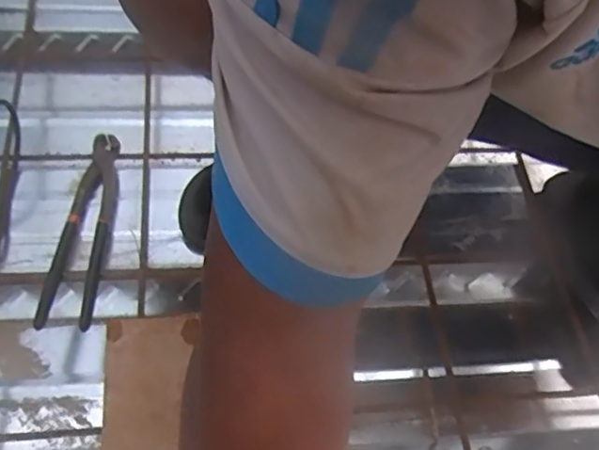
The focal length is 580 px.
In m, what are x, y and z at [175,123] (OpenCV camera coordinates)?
(-0.159, -0.129, 0.747)

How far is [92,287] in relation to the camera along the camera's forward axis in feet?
1.882

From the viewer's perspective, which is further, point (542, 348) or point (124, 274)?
point (542, 348)

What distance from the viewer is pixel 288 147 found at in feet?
0.709

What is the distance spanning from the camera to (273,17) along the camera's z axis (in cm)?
19.0

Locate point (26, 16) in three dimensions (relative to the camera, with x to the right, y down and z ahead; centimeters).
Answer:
(-34.1, -26.0, 73.1)

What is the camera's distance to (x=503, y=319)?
0.661 m

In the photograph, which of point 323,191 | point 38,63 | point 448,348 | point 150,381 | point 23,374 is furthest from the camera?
point 38,63

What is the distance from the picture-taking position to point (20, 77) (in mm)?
703

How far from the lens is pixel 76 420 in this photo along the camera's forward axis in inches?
21.93

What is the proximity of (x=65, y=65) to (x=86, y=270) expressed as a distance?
29.4cm

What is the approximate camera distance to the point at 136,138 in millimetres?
697

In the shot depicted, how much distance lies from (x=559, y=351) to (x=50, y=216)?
0.566 metres

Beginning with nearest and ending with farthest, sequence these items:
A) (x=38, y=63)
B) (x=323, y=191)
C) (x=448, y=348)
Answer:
(x=323, y=191), (x=448, y=348), (x=38, y=63)

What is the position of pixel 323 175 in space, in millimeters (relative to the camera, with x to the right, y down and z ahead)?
(9, -18, 217)

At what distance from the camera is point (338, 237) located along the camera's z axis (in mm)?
226

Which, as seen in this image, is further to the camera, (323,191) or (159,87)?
(159,87)

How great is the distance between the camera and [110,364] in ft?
1.578

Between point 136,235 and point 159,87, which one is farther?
point 159,87

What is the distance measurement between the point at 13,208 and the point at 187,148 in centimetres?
21.1

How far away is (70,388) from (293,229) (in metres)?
0.441

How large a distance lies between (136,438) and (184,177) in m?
0.289

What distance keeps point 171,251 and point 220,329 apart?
0.360 metres
